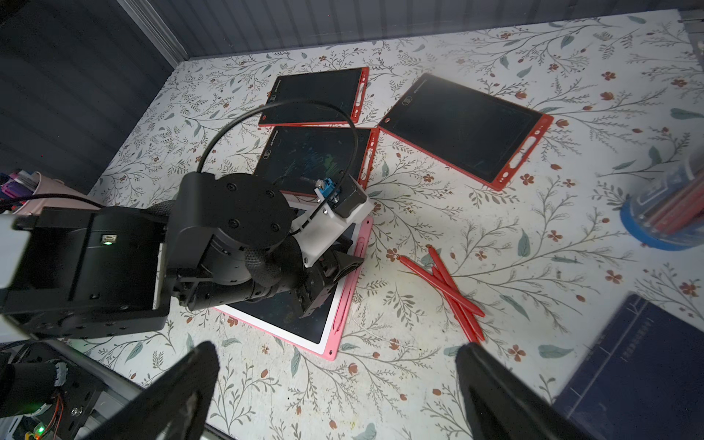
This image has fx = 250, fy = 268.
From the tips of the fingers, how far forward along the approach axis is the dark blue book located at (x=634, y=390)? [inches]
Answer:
2.9 in.
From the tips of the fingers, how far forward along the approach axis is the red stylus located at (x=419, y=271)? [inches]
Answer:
7.6 in.
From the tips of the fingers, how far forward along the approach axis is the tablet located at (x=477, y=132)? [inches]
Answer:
13.3 in.
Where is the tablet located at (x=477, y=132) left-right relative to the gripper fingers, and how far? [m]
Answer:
0.209 m to the right.
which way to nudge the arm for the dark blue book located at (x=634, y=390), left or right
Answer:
Right.
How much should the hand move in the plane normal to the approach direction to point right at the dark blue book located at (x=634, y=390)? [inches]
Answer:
10.4 in to the right, 5.6 in down.
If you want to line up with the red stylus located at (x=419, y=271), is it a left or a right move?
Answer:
Right.
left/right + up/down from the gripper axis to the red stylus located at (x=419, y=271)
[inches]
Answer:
3.9 in to the right, 4.5 in down.
